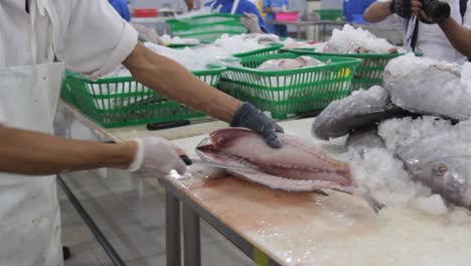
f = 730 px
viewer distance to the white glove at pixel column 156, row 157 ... 1.9 m.
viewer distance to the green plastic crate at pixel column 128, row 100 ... 2.7 m.
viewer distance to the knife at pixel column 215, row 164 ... 2.1 m.
